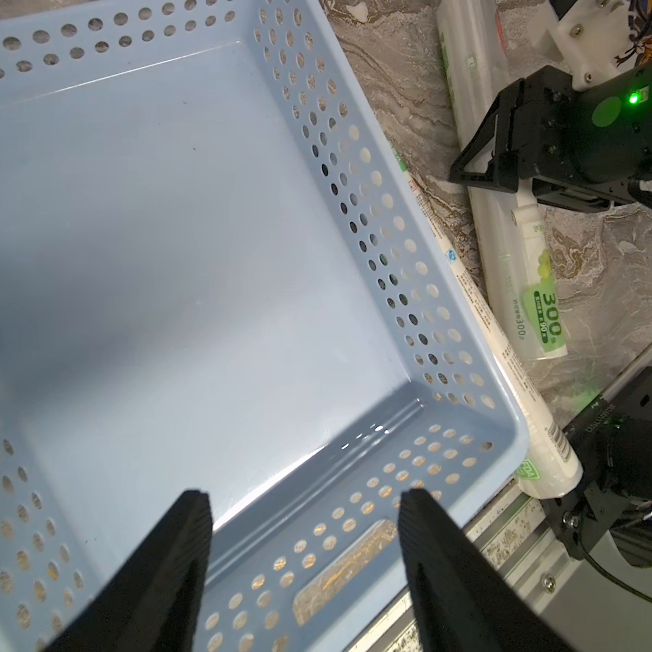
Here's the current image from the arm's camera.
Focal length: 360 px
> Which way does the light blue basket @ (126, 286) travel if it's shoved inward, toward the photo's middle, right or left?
Right
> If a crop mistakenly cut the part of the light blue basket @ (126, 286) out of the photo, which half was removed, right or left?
Left
